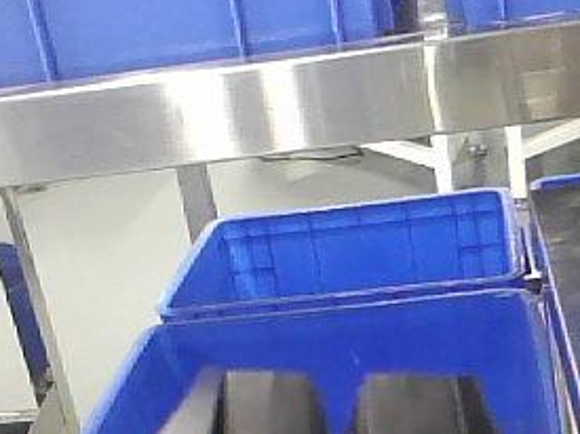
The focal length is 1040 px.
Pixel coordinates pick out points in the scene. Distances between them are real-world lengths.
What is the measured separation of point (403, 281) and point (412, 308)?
0.274m

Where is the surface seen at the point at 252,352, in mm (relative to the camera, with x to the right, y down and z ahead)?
(-41, 149, 1140)

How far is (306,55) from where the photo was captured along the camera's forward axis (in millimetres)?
639

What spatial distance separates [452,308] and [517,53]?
0.571 meters

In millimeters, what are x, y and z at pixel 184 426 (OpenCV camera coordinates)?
(-11, 21, 106)

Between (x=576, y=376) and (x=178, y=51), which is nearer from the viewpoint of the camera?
(x=576, y=376)

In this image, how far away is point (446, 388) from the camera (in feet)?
0.359

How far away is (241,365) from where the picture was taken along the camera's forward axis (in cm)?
114.6

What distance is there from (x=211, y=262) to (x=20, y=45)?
2.205 ft

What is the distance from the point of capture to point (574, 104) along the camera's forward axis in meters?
0.625

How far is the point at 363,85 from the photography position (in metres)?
0.631

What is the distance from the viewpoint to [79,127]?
658 millimetres

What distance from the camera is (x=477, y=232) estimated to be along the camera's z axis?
4.576ft

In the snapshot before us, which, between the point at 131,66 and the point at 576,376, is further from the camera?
the point at 131,66

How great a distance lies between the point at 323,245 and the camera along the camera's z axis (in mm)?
1428

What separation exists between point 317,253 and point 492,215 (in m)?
0.243

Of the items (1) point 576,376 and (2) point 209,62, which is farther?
(2) point 209,62

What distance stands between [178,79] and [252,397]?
54.3 centimetres

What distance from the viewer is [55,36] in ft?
2.307

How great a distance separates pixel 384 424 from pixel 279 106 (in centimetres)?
54.4

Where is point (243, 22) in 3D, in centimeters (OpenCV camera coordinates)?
(-3.0, -12.8, 68.0)
